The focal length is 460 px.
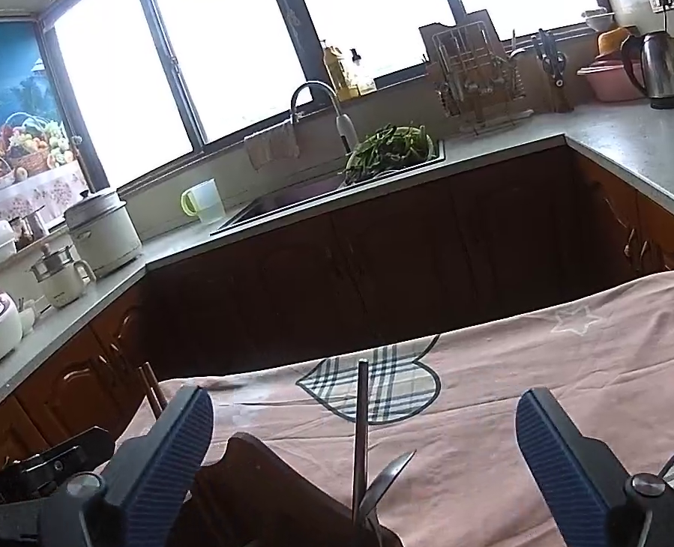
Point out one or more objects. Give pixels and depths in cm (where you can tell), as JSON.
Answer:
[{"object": "straight metal handle", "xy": [360, 428]}, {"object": "sink", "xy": [292, 195]}, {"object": "spoon", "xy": [386, 482], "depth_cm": 16.0}]

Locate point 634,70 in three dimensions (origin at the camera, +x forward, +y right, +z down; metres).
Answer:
(1.069, 0.881, -0.609)

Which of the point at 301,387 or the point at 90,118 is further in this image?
the point at 90,118

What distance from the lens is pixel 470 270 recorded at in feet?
4.391

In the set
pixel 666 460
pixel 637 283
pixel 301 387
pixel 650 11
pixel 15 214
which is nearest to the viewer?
pixel 666 460

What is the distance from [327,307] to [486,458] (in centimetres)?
113.5

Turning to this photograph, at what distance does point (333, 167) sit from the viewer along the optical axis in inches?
71.87

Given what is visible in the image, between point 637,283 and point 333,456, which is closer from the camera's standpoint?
point 333,456

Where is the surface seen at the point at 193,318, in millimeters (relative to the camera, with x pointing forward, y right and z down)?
(1604, -516, 161)

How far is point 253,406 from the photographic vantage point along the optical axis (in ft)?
1.881

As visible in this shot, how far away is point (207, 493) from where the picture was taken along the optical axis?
0.831 ft

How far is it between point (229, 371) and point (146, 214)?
3.246 ft

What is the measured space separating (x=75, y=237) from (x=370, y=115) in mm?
1250

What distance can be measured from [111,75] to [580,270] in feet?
7.737

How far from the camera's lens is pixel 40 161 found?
1.925 m

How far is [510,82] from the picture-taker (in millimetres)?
1420

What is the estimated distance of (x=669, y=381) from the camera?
32.9cm

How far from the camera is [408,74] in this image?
1.798m
